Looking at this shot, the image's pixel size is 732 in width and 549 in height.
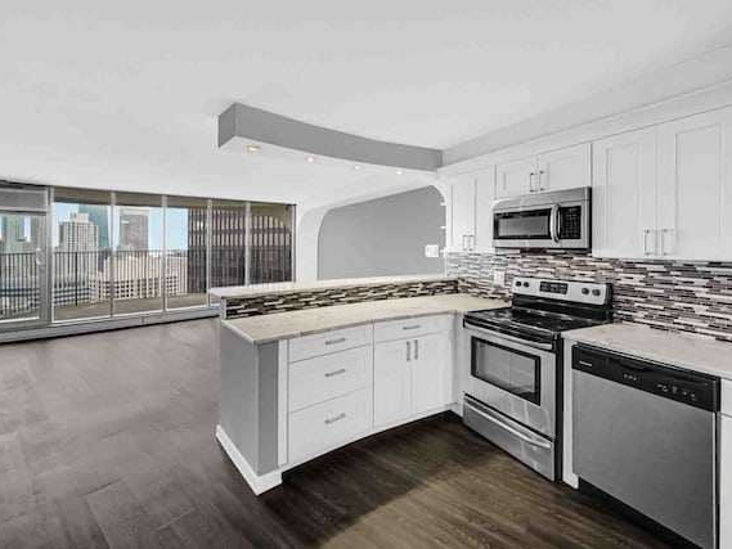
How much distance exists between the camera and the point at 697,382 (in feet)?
5.52

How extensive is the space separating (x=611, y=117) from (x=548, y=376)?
5.17 ft

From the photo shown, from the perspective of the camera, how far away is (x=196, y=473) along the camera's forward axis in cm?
238

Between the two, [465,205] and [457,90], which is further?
[465,205]

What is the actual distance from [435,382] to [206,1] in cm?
266

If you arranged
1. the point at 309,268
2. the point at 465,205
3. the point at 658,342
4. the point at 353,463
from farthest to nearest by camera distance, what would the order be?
the point at 309,268 > the point at 465,205 > the point at 353,463 > the point at 658,342

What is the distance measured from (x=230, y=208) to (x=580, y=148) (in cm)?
679

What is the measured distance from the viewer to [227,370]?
8.61 ft

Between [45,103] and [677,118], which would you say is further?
[45,103]

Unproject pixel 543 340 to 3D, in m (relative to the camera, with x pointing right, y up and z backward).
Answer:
(1.05, -0.39, -2.33)

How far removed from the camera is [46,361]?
15.2ft

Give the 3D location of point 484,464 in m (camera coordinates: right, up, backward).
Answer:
(0.75, -1.20, -2.48)

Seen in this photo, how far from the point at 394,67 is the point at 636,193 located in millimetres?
1575

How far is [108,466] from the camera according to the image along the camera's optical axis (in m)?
2.45

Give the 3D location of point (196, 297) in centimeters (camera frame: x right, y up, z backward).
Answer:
(-363, -49, -837)

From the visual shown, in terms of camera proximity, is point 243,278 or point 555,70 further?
point 243,278

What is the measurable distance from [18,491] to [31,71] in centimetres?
234

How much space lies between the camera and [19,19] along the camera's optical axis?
1668 millimetres

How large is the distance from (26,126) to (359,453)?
141 inches

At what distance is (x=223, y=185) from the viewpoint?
604 cm

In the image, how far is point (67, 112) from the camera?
2.78m

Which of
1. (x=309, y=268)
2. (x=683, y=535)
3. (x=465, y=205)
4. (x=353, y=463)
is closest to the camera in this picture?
(x=683, y=535)

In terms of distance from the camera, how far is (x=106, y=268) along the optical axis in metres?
6.71
